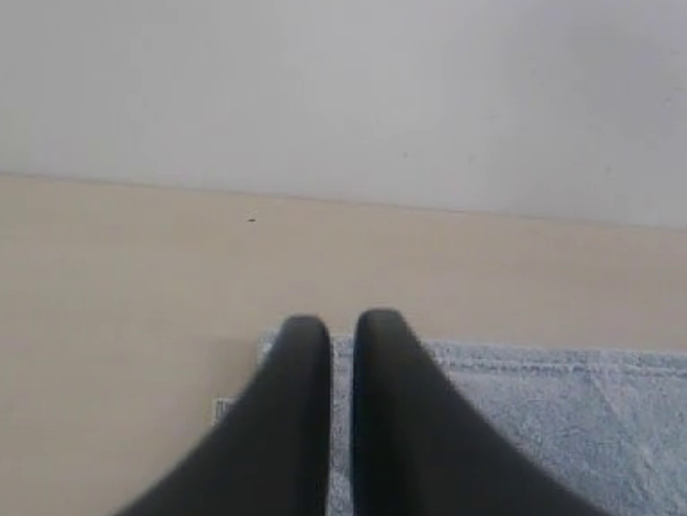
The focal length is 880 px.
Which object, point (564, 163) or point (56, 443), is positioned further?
point (564, 163)

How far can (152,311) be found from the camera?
1.803ft

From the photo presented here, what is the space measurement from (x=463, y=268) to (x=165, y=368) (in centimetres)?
23.8

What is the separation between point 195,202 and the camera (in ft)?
2.301

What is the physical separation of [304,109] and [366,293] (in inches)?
7.02

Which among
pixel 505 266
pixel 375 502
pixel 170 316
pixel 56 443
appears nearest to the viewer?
pixel 375 502

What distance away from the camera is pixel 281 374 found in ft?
0.321

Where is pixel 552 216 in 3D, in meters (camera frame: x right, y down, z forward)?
(0.176, -0.035, 0.741)

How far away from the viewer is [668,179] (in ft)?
2.395

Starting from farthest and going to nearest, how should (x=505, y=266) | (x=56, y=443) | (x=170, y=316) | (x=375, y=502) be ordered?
(x=505, y=266)
(x=170, y=316)
(x=56, y=443)
(x=375, y=502)

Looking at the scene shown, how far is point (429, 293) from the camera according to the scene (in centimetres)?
60.0

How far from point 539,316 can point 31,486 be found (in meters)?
0.329

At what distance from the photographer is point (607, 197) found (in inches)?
28.96

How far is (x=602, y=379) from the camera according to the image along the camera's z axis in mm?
525

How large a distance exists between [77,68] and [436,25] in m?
0.278

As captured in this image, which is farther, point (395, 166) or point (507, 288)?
point (395, 166)

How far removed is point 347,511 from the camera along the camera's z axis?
418 millimetres

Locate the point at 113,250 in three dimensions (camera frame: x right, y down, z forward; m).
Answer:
(-0.161, -0.005, 0.616)

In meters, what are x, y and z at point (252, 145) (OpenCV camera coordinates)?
(-0.074, -0.091, 0.705)

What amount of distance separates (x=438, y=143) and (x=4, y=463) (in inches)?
16.31

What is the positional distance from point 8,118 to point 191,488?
2.215ft

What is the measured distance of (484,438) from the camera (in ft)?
0.279
